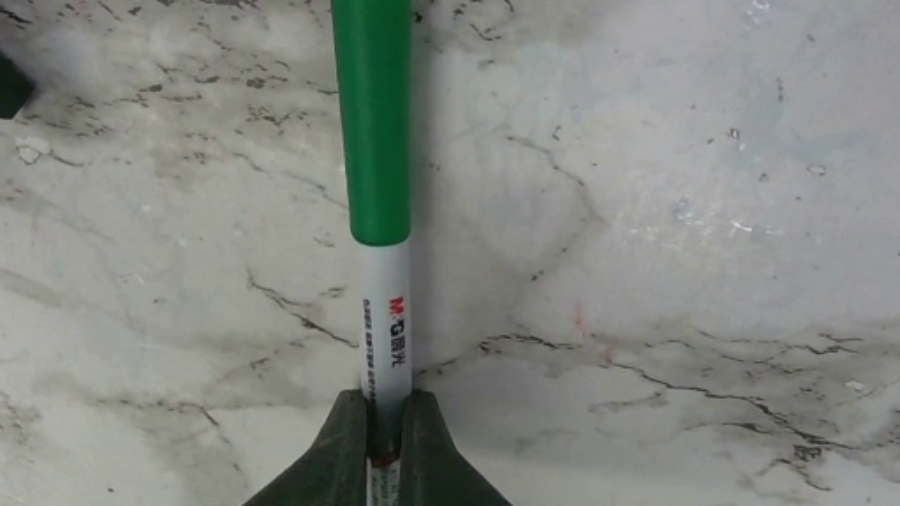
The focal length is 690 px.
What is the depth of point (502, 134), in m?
0.122
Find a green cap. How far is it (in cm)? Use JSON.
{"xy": [372, 20], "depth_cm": 10.4}
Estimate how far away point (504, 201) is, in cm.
12.8
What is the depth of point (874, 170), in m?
0.116
